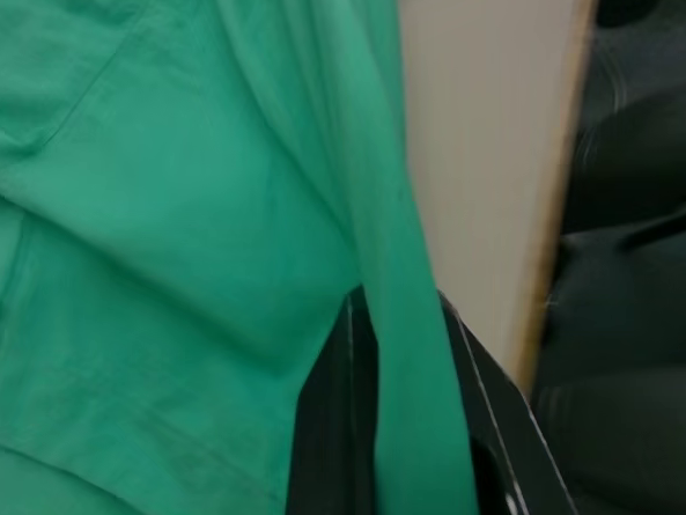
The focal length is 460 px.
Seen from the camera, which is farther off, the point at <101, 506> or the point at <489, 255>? The point at <489, 255>
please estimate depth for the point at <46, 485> Approximately 0.110 meters
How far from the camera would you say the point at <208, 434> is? Approximately 0.100 meters
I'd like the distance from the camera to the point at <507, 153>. Approximately 0.172 meters
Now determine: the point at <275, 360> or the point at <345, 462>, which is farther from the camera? The point at <275, 360>
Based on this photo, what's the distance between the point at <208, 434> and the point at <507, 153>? Approximately 0.140 meters
